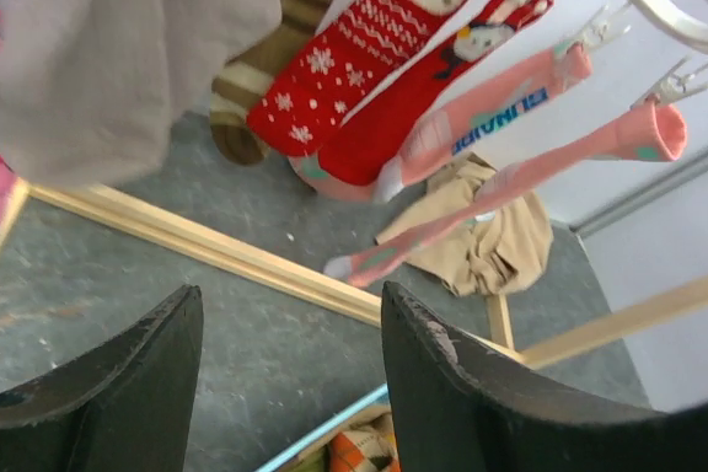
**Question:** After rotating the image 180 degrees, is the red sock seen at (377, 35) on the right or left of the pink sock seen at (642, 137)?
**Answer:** right

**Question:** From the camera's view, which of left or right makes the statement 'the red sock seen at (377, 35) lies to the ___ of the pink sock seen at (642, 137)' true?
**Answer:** left

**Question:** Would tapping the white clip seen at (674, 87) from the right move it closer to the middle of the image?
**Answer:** yes

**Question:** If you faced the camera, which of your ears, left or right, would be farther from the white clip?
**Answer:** right

